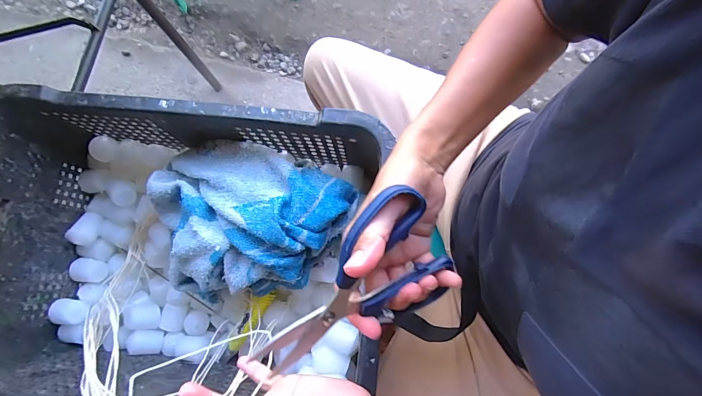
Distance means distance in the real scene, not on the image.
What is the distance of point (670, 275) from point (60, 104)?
0.599 meters

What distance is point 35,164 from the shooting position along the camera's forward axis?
1.646ft

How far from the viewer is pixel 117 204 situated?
55.4cm

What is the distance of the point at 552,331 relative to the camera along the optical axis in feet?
0.740

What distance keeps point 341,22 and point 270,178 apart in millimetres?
790

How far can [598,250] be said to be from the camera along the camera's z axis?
0.204m

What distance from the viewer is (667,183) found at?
17.2 centimetres

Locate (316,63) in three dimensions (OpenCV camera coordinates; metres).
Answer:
(-0.055, -0.214, 0.561)

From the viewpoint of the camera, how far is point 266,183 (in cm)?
44.5

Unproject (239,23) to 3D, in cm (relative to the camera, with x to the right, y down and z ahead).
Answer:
(-35.5, -55.4, 112.3)

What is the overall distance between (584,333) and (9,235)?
2.165ft

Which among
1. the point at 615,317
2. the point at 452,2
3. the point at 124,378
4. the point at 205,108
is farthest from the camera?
the point at 452,2

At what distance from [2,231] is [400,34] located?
3.242ft

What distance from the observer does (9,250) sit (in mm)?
481

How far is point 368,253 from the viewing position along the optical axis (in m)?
0.218

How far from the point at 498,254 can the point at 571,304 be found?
0.223 ft

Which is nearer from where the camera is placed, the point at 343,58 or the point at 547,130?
the point at 547,130

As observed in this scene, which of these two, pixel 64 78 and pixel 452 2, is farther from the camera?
pixel 64 78

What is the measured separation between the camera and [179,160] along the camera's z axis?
1.615ft

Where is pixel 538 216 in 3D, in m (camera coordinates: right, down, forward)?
(0.124, 0.013, 0.233)

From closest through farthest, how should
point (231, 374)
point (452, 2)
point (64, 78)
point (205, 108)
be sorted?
point (205, 108)
point (231, 374)
point (452, 2)
point (64, 78)

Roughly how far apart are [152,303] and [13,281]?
0.586 ft

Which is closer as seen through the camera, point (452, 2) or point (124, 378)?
point (124, 378)
